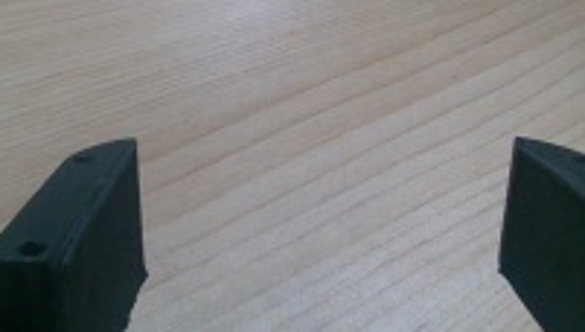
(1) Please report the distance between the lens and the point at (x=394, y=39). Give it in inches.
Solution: roughly 9.3 inches
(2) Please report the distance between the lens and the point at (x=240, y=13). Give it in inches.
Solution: roughly 9.2 inches
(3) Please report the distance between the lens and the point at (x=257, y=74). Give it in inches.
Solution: roughly 8.5 inches
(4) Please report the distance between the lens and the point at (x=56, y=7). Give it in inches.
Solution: roughly 8.7 inches
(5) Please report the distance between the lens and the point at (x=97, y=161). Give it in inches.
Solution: roughly 3.7 inches
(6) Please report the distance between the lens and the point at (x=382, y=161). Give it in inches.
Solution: roughly 7.9 inches
